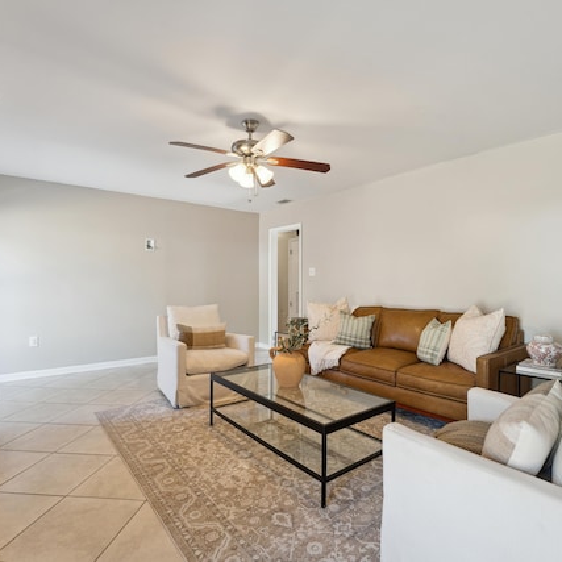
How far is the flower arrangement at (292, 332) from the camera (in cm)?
268.6
